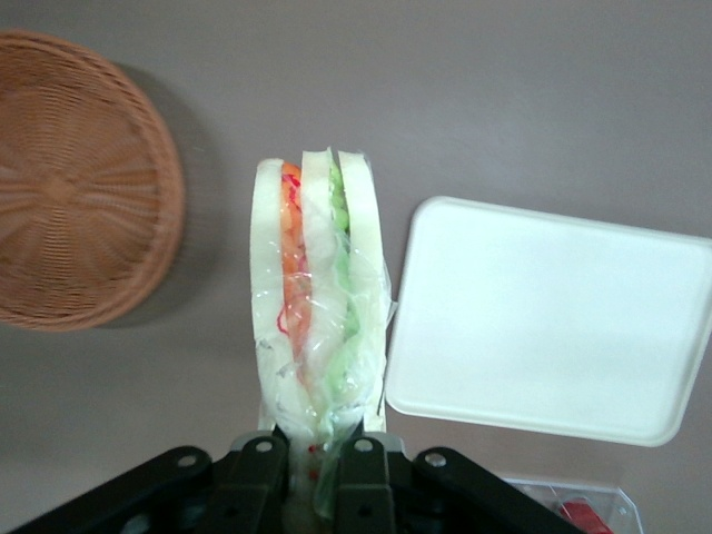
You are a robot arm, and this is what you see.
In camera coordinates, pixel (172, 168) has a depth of 42.2 cm.
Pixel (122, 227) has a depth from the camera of 47.4 cm.
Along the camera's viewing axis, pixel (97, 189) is 46.5 cm out.
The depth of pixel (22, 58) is 41.5 cm.
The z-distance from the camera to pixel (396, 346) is 51.7 cm.
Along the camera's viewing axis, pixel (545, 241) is 49.7 cm out.
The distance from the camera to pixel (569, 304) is 51.2 cm.
